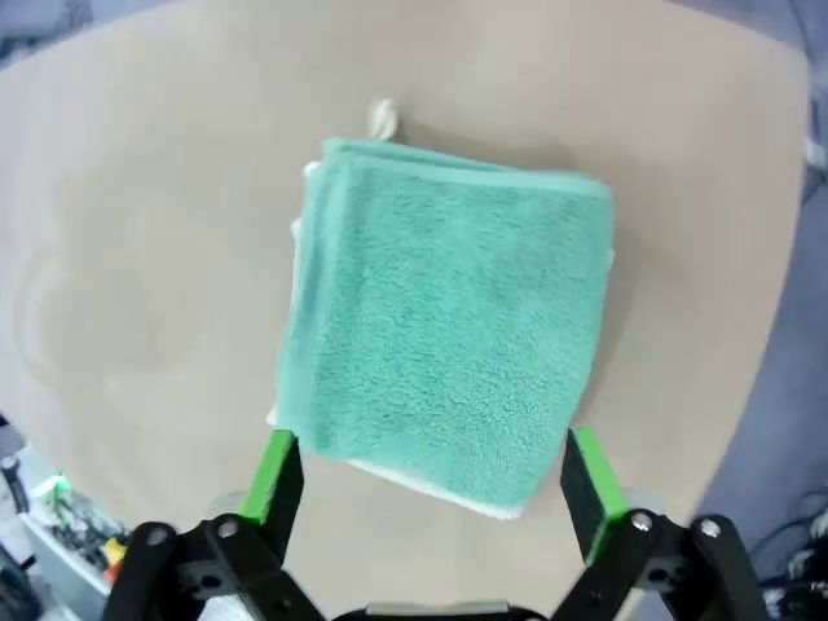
### Edge to edge, how wide is the towels?
6.8 inches

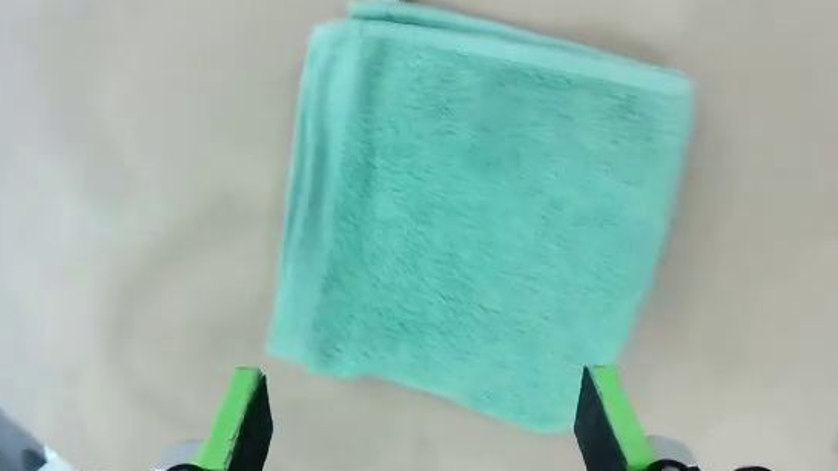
### Edge to edge, how wide is the green towel?
7.0 inches

